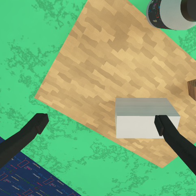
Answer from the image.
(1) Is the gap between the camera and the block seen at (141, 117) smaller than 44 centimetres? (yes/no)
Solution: yes
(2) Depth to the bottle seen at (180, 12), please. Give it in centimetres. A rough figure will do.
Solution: 13 centimetres
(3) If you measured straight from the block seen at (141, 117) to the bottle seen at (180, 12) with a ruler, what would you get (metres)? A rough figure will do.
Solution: 0.15 metres
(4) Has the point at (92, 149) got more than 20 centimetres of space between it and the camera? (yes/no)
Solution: yes
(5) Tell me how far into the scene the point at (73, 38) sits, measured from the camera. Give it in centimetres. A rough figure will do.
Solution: 25 centimetres
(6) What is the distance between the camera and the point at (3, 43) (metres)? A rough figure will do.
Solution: 0.26 metres
